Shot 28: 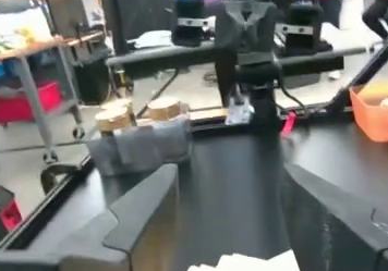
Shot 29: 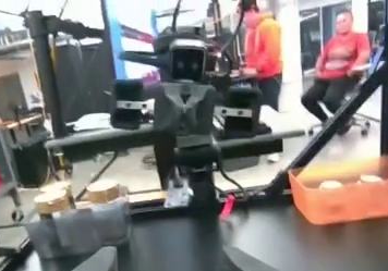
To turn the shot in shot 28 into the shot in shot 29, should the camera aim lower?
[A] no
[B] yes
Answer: A
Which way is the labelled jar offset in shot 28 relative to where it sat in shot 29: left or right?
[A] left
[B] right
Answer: B
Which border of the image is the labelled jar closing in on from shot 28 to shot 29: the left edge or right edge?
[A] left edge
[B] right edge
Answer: A
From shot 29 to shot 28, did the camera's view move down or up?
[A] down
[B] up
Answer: A
